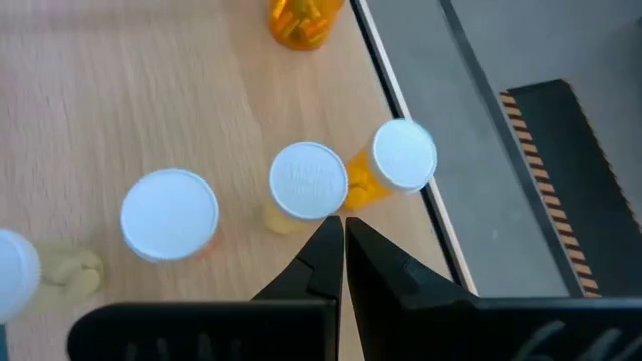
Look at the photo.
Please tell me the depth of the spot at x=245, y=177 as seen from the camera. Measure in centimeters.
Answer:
around 16.5 centimeters
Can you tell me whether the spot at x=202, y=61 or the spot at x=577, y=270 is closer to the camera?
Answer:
the spot at x=202, y=61
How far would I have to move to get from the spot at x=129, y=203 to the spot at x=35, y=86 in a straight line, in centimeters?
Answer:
around 11.1 centimeters
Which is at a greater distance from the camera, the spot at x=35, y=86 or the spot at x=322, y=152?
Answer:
the spot at x=35, y=86
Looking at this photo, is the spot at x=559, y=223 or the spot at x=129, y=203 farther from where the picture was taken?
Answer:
the spot at x=559, y=223
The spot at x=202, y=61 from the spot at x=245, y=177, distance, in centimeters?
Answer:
around 6.9 centimeters
